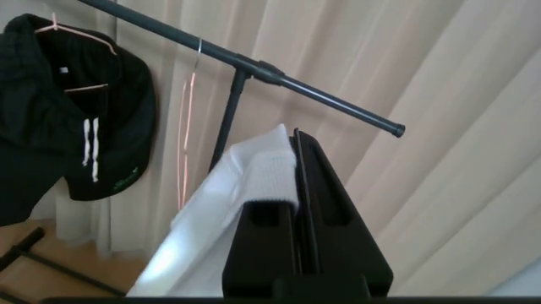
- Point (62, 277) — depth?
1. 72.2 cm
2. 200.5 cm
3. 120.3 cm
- 3
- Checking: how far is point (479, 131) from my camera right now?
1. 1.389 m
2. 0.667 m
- 2
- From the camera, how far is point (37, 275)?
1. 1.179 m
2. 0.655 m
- 1
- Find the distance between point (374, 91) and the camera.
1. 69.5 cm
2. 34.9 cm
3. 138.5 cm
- 1
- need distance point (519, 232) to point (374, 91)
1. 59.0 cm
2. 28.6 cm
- 1
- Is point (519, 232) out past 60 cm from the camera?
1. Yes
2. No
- 1
